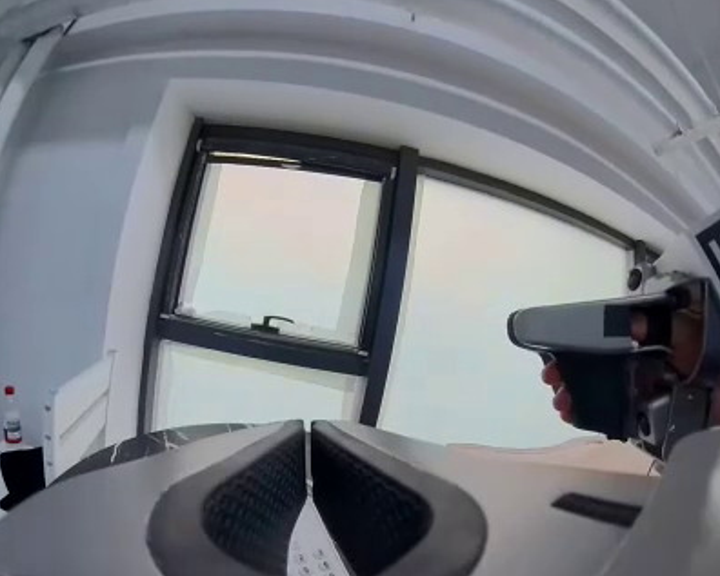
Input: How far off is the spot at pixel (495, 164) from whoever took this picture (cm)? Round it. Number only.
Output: 111
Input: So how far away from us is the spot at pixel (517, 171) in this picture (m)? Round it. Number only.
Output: 1.12
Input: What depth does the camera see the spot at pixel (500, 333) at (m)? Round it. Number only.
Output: 1.26
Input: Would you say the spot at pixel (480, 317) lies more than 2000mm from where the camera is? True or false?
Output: False
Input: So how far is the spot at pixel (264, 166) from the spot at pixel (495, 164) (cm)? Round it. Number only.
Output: 99
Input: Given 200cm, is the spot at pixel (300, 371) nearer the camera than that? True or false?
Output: True
